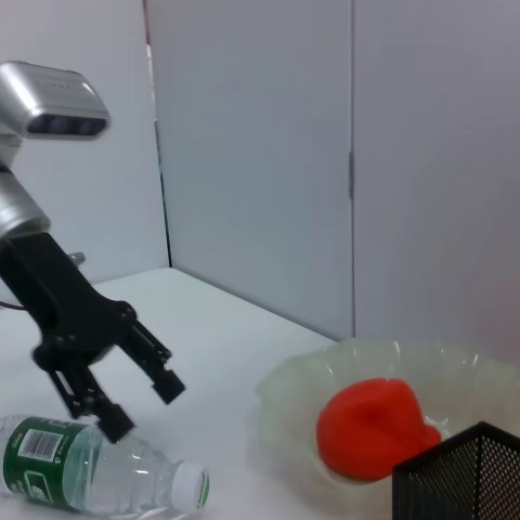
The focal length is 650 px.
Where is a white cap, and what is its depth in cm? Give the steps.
Location: (191, 479)
Edge pixels: (172, 485), (208, 490)
Apparent size = √((208 − 172)² + (490 − 485)²) = 36 px
Actual size ≈ 2.6 cm
Depth = focal length × actual size / apparent size = 650 × 2.6 / 36 = 46.9 cm
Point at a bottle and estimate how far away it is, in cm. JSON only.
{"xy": [61, 465], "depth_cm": 47.5}
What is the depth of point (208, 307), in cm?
86.7
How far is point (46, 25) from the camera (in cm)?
87.1
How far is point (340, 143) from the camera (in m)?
0.66
